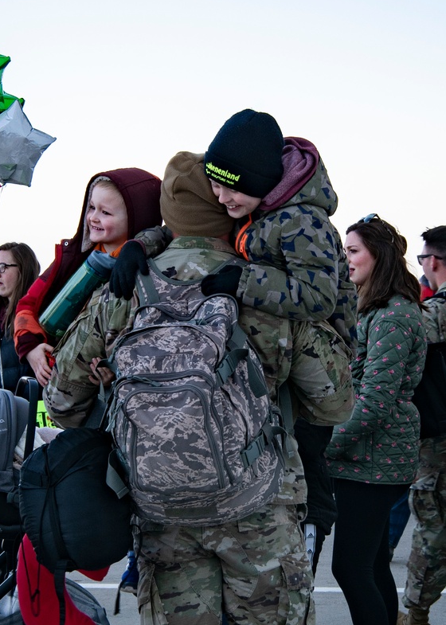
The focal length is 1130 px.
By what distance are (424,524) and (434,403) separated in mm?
720

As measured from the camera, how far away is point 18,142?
6.31 meters

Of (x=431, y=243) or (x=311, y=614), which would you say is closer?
(x=311, y=614)

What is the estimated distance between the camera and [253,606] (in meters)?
2.98

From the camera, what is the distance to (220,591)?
302cm

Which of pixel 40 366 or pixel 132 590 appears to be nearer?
pixel 40 366

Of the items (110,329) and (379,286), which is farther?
(379,286)

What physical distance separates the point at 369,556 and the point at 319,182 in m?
1.75

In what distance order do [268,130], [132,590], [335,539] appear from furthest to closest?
[132,590], [335,539], [268,130]

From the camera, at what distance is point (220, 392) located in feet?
9.25

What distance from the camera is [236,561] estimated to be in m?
2.95

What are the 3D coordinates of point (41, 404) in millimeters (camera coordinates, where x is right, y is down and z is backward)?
(-1196, 600, -7355)

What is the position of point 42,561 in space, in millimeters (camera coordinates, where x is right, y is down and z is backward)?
(-506, 698, -3108)

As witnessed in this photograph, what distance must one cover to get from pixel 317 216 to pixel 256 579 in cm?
99

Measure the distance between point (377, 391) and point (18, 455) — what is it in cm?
145

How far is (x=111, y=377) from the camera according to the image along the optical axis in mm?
3167

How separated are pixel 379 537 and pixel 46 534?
66.6 inches

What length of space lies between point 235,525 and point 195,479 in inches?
10.5

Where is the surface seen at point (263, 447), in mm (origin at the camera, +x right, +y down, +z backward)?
(105, 354, -2935)

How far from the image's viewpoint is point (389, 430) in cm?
443

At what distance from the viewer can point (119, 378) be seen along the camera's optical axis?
9.47 feet

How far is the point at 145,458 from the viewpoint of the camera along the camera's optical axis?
2.78 metres

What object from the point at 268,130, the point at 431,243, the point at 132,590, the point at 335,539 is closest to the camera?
the point at 268,130
